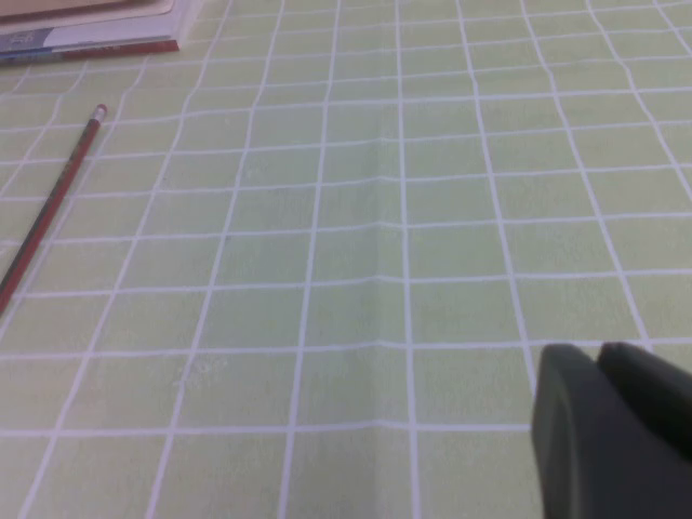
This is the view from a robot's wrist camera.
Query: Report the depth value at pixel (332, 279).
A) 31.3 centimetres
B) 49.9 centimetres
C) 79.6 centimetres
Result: A) 31.3 centimetres
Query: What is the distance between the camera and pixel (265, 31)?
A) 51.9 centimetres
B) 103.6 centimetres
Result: A) 51.9 centimetres
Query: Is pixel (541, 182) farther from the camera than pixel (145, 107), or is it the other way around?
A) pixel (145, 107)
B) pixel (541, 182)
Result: A) pixel (145, 107)
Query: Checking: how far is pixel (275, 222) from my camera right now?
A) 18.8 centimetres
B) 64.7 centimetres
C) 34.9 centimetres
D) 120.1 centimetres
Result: C) 34.9 centimetres
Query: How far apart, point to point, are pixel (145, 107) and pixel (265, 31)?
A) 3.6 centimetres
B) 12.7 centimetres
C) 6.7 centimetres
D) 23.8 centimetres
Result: B) 12.7 centimetres
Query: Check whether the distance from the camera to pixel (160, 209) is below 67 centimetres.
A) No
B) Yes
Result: B) Yes
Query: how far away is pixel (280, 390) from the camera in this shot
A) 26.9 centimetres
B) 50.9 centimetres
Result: A) 26.9 centimetres
